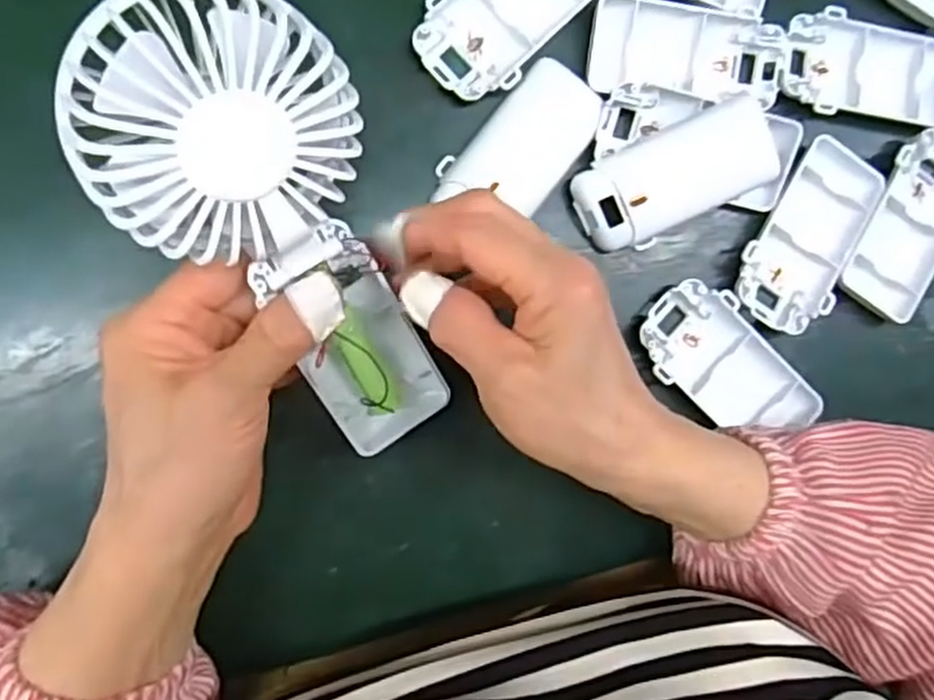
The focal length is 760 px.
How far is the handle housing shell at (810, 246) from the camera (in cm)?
37.1
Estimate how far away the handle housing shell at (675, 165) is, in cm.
34.8
